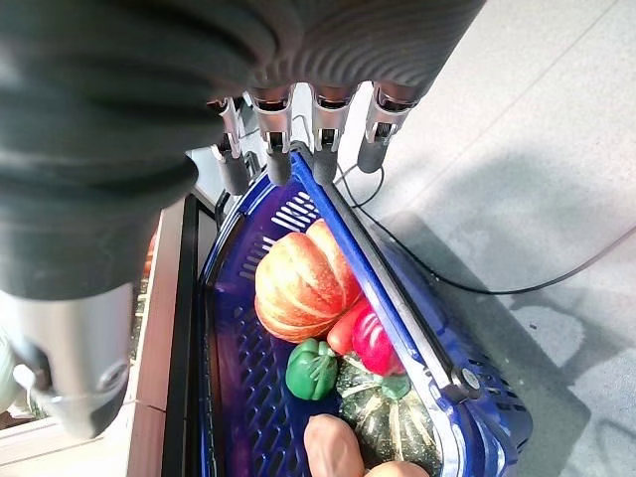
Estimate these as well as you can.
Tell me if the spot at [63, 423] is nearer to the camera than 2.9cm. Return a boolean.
False
